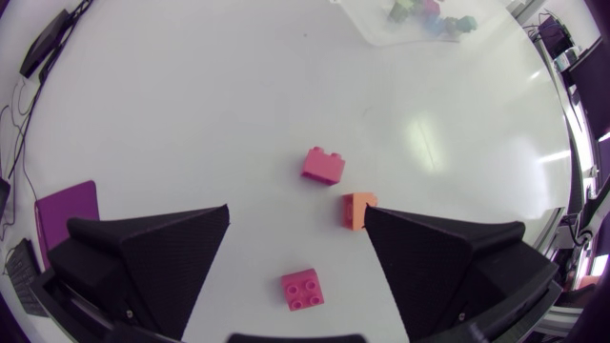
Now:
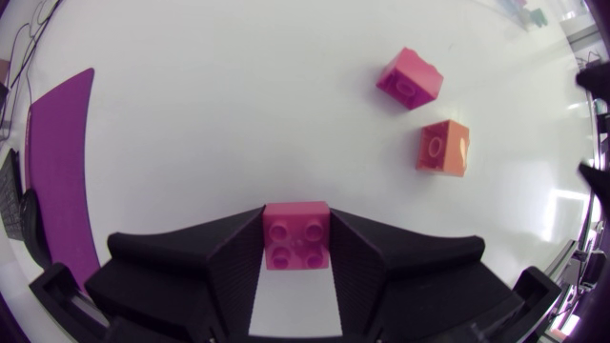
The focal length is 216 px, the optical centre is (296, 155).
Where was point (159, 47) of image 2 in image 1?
[146, 166]
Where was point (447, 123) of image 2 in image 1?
[352, 195]
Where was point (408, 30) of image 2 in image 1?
[324, 116]
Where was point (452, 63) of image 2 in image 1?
[367, 129]
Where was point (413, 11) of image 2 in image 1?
[328, 94]
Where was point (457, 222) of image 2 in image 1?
hidden
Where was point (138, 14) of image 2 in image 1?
[119, 133]
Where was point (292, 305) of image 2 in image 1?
[279, 329]
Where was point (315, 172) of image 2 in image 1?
[271, 243]
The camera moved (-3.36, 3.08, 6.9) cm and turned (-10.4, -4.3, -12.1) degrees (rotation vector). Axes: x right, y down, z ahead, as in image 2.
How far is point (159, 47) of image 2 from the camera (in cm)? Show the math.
Same point in image 1: (146, 166)
Lens distortion: too large to triangulate
Depth ≈ 13.3 cm
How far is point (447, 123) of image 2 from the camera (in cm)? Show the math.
Same point in image 1: (352, 195)
Lens distortion: too large to triangulate
Depth ≈ 10.3 cm
